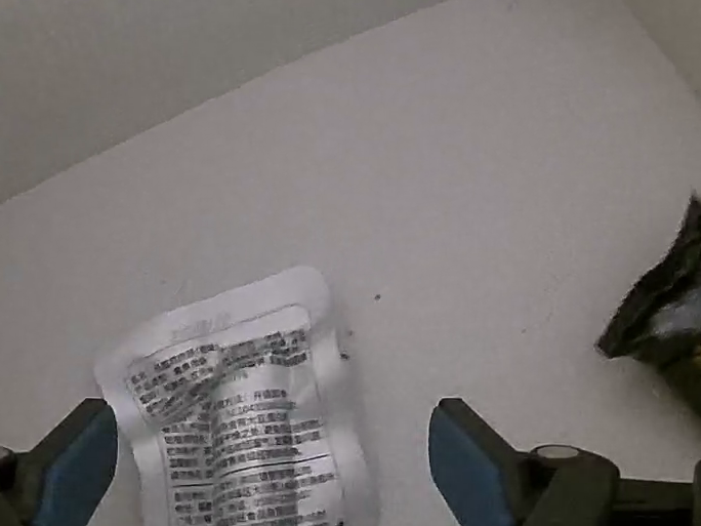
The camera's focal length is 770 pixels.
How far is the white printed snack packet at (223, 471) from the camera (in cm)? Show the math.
Physical size ≈ 5.9 cm
Endpoints: (142, 490), (357, 442)
Apparent size = √((357 - 142)² + (490 - 442)²) = 220 px
Depth = focal length · physical size / apparent size = 770 · 5.9 / 220 = 20.6 cm
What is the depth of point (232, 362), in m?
0.204
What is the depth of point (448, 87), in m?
0.248
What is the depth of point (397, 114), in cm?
24.5
